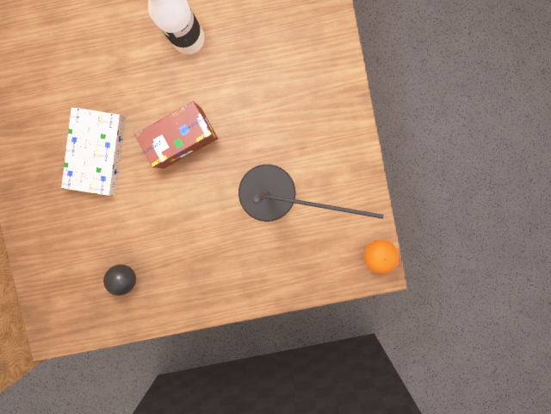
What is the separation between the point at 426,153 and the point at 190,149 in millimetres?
937

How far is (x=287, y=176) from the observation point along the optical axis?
787 mm

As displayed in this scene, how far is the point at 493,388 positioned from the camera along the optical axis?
1.471m

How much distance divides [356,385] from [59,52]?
3.398 ft

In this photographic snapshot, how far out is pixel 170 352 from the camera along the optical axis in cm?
148.8

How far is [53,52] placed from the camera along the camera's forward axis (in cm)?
79.7

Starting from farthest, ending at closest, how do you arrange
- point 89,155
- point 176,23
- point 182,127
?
point 89,155, point 182,127, point 176,23

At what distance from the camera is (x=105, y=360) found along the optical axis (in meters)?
1.495

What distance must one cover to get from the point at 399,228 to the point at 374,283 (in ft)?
2.230

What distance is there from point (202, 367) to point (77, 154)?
0.957 m

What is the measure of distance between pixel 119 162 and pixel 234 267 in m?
0.291

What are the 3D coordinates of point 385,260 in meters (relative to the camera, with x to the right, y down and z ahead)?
(0.191, 0.093, 0.749)

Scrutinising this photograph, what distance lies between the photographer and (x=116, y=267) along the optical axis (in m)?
0.776

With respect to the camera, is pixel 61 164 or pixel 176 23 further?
pixel 61 164

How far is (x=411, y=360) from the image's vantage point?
4.827ft

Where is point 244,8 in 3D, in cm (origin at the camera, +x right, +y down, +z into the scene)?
(-5.7, -36.1, 78.4)

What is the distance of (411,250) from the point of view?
4.755 feet

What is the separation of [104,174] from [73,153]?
0.067 m

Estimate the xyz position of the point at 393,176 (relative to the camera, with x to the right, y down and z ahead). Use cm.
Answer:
(39.4, -10.2, 143.6)

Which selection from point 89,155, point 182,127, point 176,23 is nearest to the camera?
point 176,23

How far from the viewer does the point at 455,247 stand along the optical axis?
144.5 centimetres

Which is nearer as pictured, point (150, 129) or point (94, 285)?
point (150, 129)
